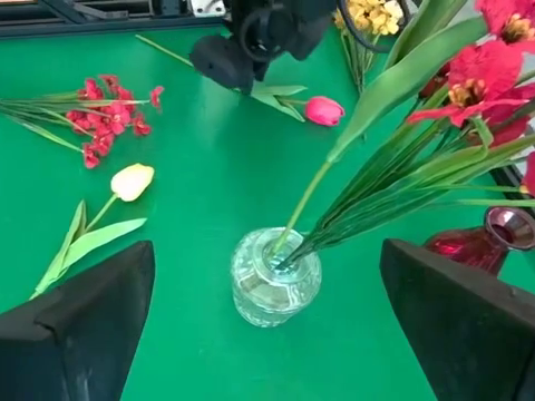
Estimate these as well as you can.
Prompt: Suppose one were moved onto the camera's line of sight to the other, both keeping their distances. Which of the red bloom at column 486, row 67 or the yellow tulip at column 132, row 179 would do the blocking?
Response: the red bloom

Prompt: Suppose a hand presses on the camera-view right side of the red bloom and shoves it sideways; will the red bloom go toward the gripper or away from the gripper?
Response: toward the gripper

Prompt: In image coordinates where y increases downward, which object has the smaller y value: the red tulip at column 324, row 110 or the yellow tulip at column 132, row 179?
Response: the red tulip

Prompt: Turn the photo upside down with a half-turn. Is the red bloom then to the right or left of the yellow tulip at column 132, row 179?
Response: left

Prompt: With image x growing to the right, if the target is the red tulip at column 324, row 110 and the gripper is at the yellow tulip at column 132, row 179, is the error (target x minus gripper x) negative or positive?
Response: positive

